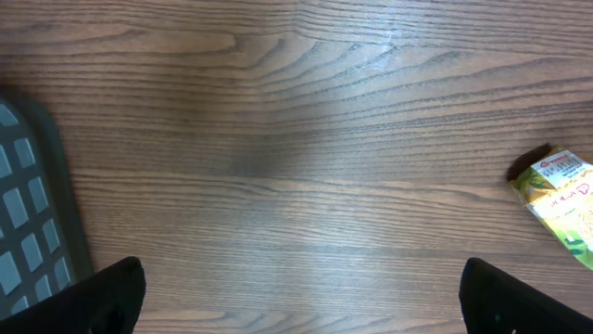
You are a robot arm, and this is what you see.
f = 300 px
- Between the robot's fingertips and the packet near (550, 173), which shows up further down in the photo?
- the robot's fingertips
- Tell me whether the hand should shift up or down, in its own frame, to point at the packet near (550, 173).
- down
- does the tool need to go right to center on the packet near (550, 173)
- yes
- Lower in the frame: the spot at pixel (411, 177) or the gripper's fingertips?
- the gripper's fingertips
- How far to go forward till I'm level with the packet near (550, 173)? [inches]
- 5.9 inches
